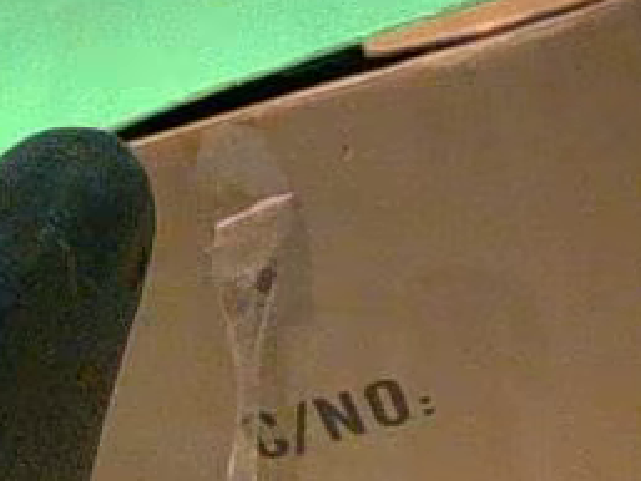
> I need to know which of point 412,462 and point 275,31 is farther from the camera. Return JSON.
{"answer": "point 412,462"}
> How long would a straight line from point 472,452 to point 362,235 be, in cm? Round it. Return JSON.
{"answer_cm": 22}
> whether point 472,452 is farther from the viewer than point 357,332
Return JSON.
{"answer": true}
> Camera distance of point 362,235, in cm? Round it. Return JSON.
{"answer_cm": 57}
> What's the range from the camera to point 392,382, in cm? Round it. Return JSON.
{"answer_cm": 65}
